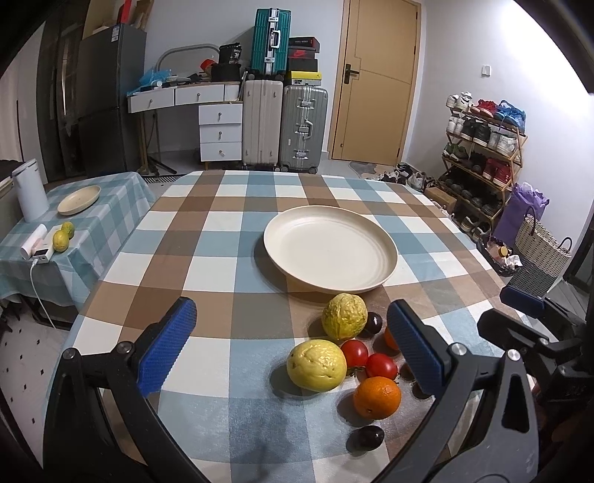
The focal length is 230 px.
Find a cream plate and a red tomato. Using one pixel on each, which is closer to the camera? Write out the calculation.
Cream plate: pixel (330, 249), depth ≈ 34.6 cm
Red tomato: pixel (380, 364), depth ≈ 17.4 cm
Compare the depths: 17.4 < 34.6
Closer to the camera: red tomato
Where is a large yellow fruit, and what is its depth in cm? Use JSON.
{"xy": [316, 364], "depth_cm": 15.8}
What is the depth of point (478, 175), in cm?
121.2
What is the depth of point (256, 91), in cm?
150.0
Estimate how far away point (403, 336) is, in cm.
8.7
